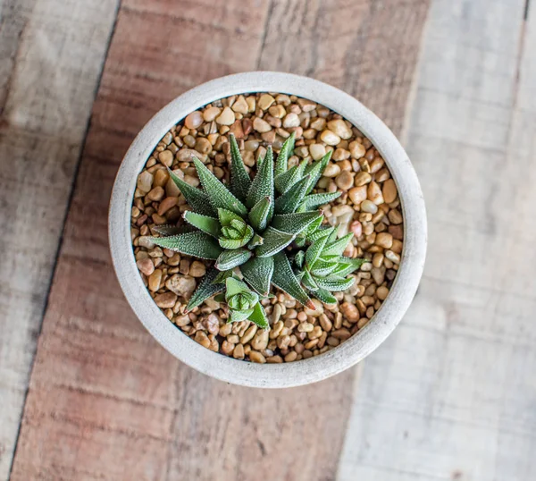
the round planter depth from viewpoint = 39.9 centimeters.
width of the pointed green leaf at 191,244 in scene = 1.0 centimeters.
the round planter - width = 15.0 centimeters.
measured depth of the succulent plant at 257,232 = 36.2 centimeters.
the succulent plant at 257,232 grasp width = 8.5 centimeters.
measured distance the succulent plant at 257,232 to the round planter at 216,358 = 7.3 centimeters.
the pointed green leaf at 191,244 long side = 3.2 centimeters.
